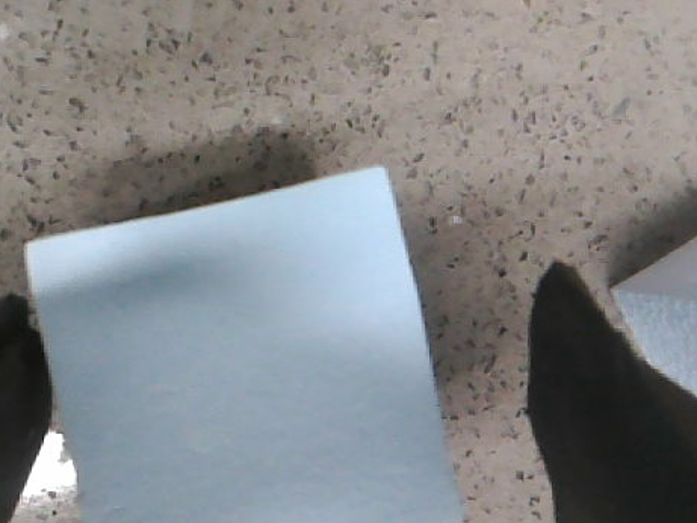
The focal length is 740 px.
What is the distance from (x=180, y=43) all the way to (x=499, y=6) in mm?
81

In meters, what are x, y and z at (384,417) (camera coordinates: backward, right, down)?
(-0.120, 0.006, 0.024)

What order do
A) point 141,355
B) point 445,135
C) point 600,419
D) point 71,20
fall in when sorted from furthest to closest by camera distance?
point 445,135 → point 71,20 → point 141,355 → point 600,419

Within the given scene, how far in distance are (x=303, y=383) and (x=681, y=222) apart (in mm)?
127

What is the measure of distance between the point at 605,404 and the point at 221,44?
0.121 meters

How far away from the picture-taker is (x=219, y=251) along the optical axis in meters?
0.113

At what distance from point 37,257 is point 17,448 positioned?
2.9 centimetres

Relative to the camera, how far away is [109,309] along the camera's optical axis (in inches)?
4.32

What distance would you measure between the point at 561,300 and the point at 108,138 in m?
0.111

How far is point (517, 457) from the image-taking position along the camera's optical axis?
0.190 meters

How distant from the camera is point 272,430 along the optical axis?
0.116m

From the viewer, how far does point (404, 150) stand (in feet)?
0.595

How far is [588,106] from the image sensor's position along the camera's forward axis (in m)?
0.192

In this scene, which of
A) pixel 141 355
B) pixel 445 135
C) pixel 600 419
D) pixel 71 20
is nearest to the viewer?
pixel 600 419

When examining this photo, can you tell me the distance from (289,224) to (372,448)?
1.47 inches

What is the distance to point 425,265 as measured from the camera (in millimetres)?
184

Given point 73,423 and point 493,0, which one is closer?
point 73,423

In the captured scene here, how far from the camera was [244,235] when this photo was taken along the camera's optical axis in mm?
114

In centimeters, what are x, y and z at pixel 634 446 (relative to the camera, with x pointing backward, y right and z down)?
(-8.4, 3.0, 2.0)

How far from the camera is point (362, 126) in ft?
0.587

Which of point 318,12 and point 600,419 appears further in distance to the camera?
point 318,12

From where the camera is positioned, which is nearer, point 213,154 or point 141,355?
point 141,355

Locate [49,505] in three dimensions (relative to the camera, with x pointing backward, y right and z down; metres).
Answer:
(-0.166, -0.066, 0.053)
